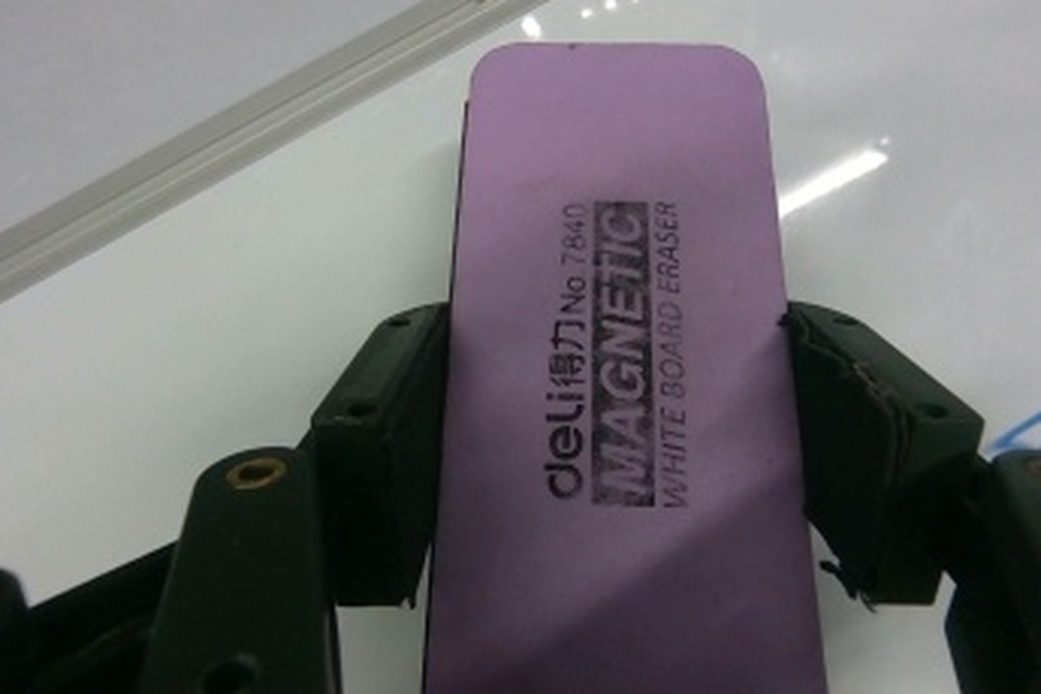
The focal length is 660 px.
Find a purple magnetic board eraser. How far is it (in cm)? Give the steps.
Pixel: (626, 565)
Edges: (451, 369), (789, 369)
Span in pixels = 789 − 451 = 338 px
Real span ≈ 4.4 cm
Distance = focal length × real span / span in pixels = 660 × 4.4 / 338 = 8.6 cm
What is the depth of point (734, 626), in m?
0.076
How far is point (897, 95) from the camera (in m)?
0.138
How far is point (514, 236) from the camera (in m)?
0.093
